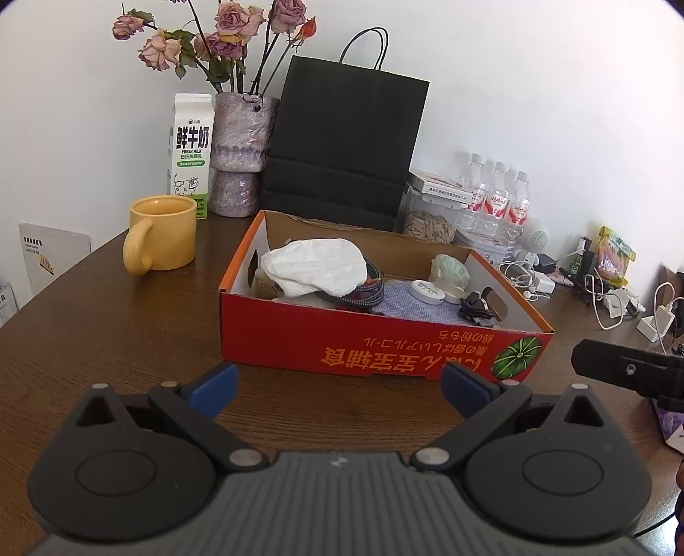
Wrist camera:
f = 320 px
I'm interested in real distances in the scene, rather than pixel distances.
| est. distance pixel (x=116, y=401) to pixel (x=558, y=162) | 34.9 inches |
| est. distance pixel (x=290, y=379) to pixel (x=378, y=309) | 4.1 inches |
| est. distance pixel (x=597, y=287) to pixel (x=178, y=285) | 37.2 inches |
